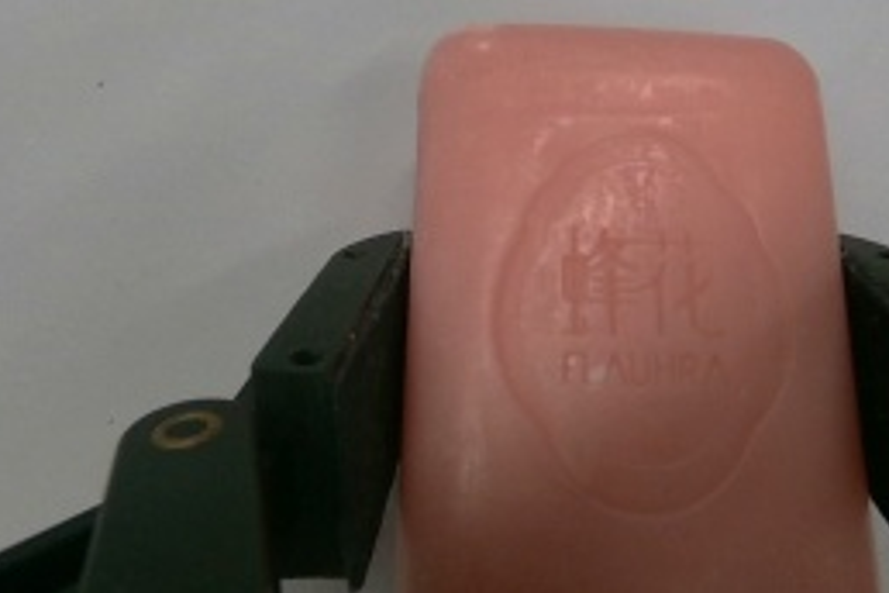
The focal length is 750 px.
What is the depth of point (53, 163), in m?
0.114
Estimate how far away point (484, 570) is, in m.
0.073
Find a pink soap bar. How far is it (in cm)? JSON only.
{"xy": [639, 494], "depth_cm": 7.4}
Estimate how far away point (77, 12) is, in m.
0.121
